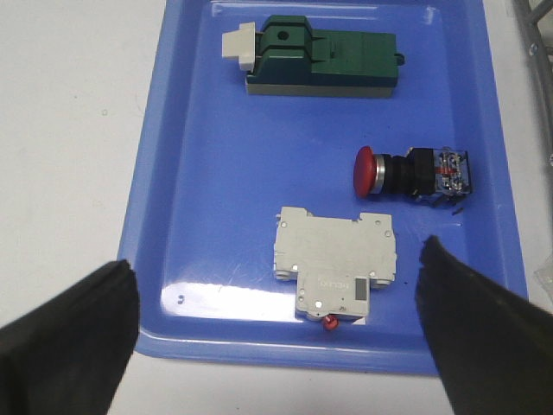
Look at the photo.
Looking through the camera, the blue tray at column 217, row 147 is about 33.8 cm away.
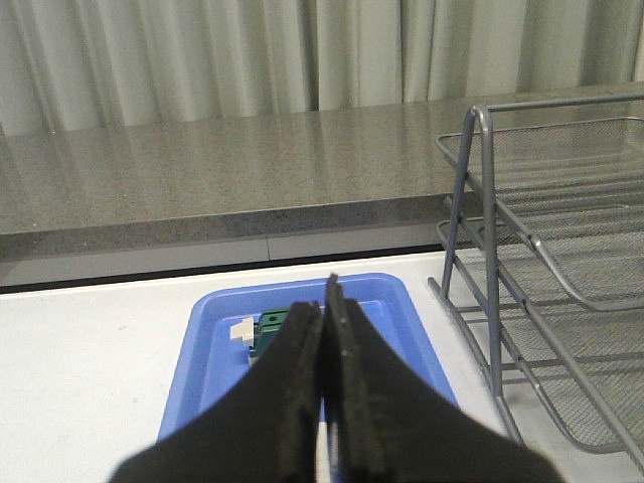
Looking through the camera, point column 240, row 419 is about 7.1 cm away.
